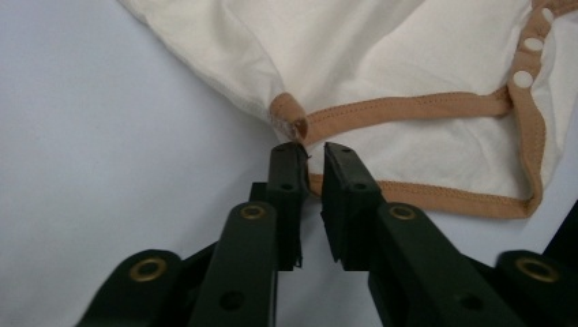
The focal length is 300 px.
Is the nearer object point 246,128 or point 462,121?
point 246,128

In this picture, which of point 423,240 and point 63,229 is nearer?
point 423,240

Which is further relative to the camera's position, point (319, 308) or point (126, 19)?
point (126, 19)

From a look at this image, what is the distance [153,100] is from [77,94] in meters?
0.033

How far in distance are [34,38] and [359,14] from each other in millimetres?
160

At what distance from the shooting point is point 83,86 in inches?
5.16

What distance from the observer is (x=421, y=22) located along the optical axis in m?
0.166

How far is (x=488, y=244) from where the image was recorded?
0.389 feet

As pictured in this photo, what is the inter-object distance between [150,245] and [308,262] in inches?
2.31

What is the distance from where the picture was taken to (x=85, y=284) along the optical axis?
0.101m

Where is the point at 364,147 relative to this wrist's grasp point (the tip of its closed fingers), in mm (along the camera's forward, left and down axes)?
(14, -23, -14)

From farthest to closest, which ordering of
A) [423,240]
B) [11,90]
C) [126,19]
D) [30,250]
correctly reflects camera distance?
[126,19], [11,90], [30,250], [423,240]

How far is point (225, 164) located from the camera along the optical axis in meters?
0.123

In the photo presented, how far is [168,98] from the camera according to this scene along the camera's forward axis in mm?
132

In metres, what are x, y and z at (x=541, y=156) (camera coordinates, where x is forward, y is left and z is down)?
(0.135, -0.116, -0.003)

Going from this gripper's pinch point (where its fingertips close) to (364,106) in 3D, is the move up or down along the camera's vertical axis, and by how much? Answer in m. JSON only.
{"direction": "up", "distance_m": 0.033}

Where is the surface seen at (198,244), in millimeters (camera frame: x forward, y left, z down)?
(110, 34, 30)

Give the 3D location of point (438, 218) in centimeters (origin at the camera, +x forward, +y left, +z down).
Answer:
(12.2, -6.2, 2.3)

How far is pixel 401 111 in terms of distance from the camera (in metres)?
0.137

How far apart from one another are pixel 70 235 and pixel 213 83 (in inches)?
3.10

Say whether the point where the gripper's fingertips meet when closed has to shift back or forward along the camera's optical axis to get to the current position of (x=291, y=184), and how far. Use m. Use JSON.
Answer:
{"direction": "back", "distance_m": 0.033}

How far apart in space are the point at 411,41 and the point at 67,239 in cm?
18.2

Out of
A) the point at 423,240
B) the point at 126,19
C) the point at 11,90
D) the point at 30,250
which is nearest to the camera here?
the point at 423,240

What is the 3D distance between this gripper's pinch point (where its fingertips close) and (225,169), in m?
0.037

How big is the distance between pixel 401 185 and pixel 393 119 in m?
0.032

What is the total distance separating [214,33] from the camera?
0.134 meters

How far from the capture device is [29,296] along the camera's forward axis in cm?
9.8
